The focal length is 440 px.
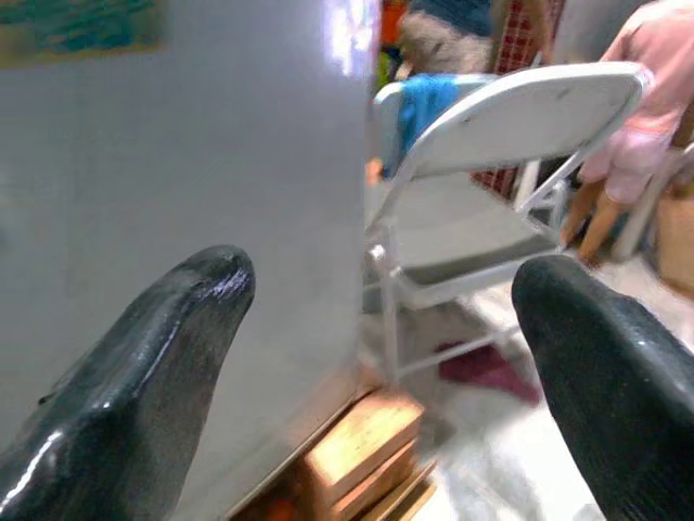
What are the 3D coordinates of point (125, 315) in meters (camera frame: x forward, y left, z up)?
(0.069, 0.035, -0.009)

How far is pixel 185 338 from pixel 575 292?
0.225 feet

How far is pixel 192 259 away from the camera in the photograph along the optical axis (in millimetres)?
87

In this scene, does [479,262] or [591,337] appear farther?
[479,262]

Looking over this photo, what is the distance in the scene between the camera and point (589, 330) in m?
0.074

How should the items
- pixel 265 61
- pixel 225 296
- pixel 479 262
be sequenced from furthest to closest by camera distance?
pixel 479 262 > pixel 265 61 > pixel 225 296

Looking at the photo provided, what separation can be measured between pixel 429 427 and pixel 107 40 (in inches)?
38.01

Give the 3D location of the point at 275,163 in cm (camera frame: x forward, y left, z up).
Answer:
(44.2, 7.2, 9.3)

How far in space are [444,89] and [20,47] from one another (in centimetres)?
88.8

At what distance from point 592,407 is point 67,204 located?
0.342m

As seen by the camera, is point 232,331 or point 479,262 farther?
point 479,262

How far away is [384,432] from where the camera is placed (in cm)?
78.9

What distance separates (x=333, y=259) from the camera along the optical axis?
0.581m

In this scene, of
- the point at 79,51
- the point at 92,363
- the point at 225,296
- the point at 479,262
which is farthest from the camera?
the point at 479,262

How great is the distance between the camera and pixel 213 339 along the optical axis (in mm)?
79

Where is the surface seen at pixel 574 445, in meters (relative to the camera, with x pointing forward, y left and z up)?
(0.080, -0.042, -0.035)

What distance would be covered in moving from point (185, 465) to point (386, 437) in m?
0.771

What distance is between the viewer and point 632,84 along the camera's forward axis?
0.689m

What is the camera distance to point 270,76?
0.395m

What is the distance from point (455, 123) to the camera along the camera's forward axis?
0.594m

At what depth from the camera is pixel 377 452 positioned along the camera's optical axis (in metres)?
0.771

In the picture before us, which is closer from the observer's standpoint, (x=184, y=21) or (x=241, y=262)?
(x=241, y=262)

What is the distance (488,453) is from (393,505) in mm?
266
